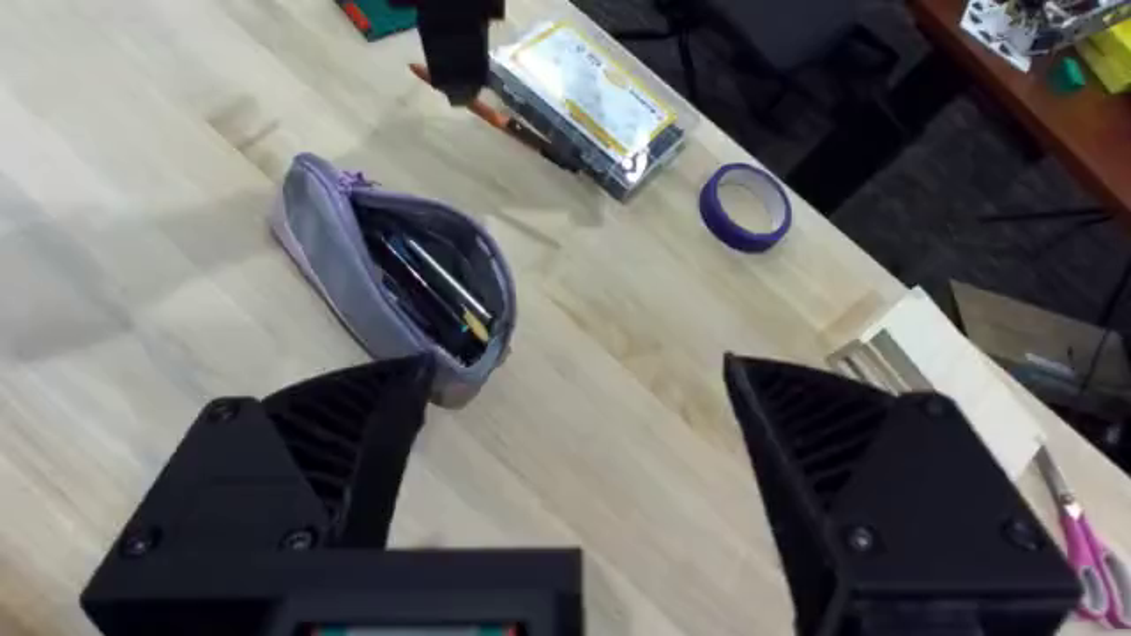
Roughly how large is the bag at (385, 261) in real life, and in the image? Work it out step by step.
True span ≈ 21.0 cm
Opposite edges: (283, 187), (507, 350)
Apparent span = √((507 - 283)² + (350 - 187)²) = 277 px
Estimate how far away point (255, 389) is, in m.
0.470
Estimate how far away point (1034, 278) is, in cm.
222.4
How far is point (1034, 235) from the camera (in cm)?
232.3
